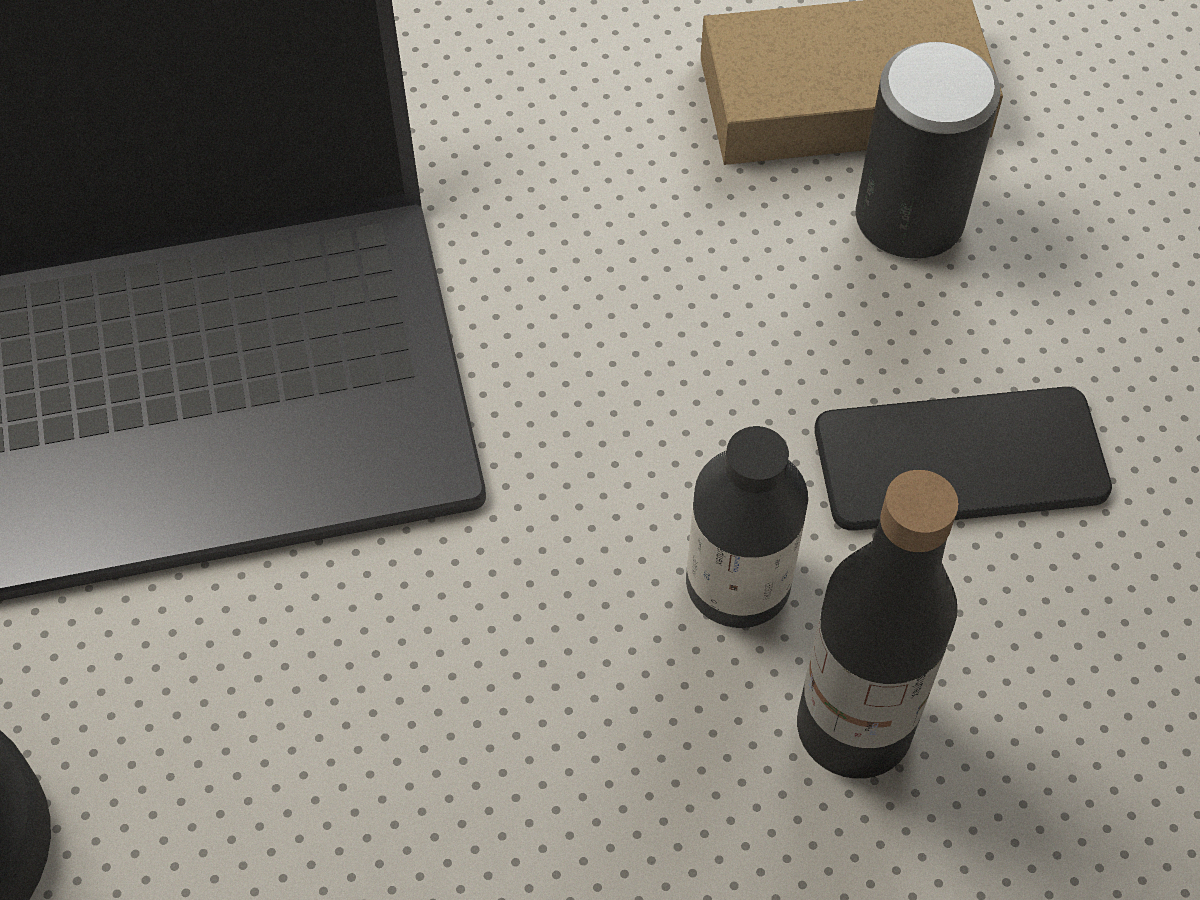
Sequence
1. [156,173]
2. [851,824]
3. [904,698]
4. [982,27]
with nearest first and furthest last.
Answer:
[904,698] → [851,824] → [156,173] → [982,27]

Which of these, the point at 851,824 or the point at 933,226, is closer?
the point at 851,824

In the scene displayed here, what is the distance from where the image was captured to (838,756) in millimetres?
974

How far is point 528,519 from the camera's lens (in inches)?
42.06

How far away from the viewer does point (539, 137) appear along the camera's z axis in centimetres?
120.9

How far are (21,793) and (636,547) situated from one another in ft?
1.115

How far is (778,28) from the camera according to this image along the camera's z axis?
1.204m

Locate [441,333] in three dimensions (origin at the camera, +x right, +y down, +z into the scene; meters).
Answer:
(-0.091, -0.067, 1.117)

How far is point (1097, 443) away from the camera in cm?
108.7

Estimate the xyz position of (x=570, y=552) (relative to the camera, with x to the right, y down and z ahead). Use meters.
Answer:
(-0.016, 0.055, 1.058)

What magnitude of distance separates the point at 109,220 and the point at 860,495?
457mm

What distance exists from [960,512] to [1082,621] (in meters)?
0.087

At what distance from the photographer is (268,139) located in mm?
1117

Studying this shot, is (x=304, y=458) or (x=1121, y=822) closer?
(x=1121, y=822)

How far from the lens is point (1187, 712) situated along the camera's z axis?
1.012 metres

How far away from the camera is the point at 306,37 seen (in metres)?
1.082

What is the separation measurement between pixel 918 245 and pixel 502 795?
0.409m
